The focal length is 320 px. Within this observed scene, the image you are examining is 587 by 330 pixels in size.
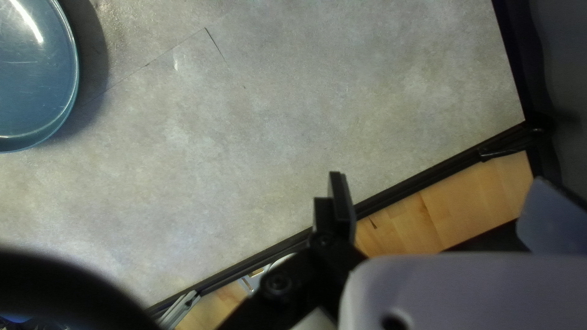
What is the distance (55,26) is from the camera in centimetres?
36.2

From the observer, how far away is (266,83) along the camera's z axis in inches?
15.66

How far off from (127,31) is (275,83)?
0.179 metres

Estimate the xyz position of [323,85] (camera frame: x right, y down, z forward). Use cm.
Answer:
(4.2, -9.5, 40.2)

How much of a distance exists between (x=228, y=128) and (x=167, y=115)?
0.077 m

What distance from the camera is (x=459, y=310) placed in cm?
6.4

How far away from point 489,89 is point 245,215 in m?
0.365

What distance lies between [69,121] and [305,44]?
1.019 feet

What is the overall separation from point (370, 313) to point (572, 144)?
1.521ft

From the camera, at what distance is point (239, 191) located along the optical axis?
45.2 cm

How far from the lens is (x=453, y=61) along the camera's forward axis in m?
0.397

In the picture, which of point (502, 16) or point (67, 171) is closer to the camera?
point (502, 16)

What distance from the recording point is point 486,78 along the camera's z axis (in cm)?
40.6

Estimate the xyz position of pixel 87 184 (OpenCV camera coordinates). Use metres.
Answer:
(-0.275, 0.031, 0.440)

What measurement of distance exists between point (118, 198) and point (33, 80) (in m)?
0.174

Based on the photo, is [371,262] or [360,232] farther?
[360,232]

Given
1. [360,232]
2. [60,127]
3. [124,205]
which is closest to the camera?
[60,127]

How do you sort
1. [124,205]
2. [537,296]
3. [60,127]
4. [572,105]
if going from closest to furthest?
[537,296], [572,105], [60,127], [124,205]

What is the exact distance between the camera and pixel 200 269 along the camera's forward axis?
503 millimetres

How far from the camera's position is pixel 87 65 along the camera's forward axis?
1.256ft

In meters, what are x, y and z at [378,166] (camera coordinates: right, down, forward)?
(0.123, 0.006, 0.446)

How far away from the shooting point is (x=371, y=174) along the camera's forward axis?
450 mm

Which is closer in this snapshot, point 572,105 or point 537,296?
point 537,296
